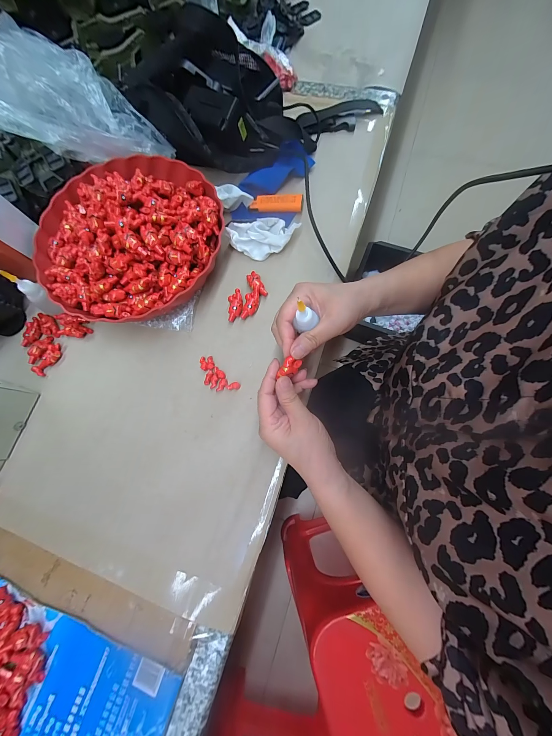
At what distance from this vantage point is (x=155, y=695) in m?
0.250

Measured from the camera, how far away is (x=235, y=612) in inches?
10.65

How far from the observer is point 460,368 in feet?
0.682

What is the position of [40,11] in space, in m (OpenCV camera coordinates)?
(-0.382, -0.579, 0.423)

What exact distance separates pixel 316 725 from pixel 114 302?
1195 mm

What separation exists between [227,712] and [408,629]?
869 mm

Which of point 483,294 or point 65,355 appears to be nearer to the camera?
point 483,294

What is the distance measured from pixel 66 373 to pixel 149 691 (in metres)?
0.358

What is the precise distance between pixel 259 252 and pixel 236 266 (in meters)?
0.038

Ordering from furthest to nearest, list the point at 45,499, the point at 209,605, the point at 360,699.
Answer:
the point at 360,699 > the point at 45,499 > the point at 209,605

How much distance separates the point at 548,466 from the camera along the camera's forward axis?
14.0 centimetres

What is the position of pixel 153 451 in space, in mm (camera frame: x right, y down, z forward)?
(-147, 100, 311)

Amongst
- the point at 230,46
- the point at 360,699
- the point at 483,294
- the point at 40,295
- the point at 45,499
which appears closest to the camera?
the point at 483,294

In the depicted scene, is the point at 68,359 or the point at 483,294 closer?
the point at 483,294

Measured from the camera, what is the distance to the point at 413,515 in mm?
213

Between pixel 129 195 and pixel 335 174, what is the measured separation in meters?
0.310

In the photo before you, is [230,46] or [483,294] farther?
[230,46]

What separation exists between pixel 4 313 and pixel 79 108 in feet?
0.910

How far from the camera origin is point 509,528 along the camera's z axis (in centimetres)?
15.7

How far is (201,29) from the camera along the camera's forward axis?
14.81 inches

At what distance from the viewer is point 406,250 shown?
1008 millimetres

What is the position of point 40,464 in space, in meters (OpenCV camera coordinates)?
(-0.285, 0.117, 0.316)

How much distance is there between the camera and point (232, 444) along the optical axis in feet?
1.013
